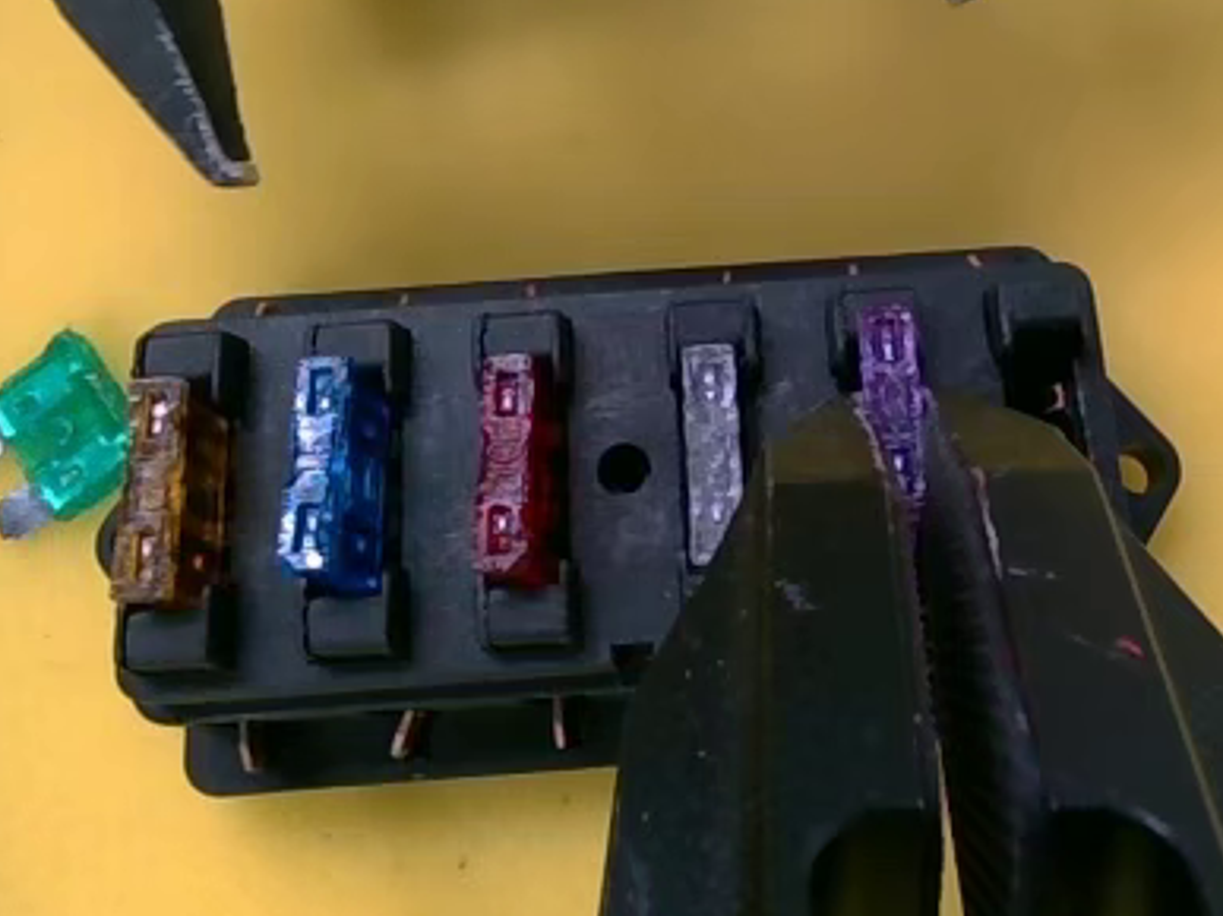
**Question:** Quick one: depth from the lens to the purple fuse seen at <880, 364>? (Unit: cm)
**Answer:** 10.8 cm or so.

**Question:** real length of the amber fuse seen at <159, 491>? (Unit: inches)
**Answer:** Best guess, 0.8 in.

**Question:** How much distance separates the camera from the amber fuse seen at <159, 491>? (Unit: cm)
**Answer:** About 10.2 cm.

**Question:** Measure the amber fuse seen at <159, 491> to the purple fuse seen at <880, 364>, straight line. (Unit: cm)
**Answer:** Estimated: 6.1 cm.

